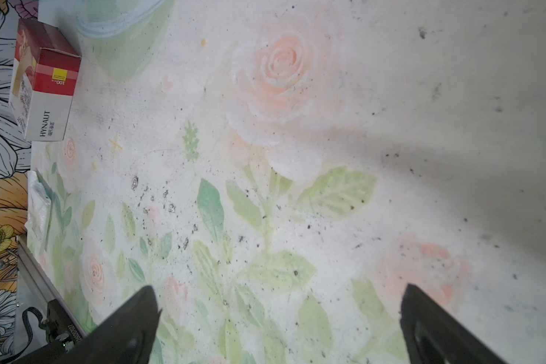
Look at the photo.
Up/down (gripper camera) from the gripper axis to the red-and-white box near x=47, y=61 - up
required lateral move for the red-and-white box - left
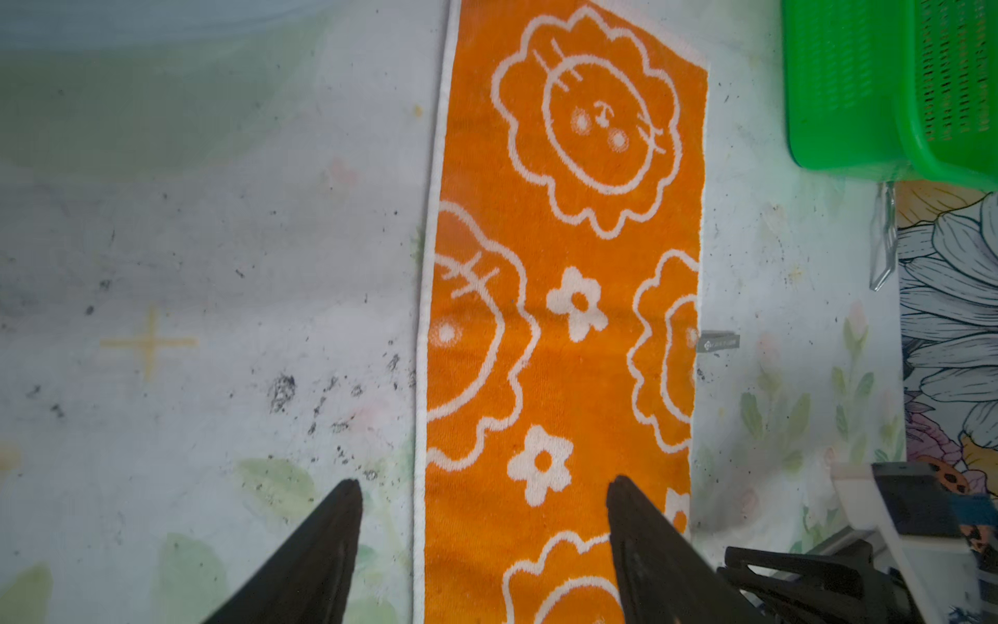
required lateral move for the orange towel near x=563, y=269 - right
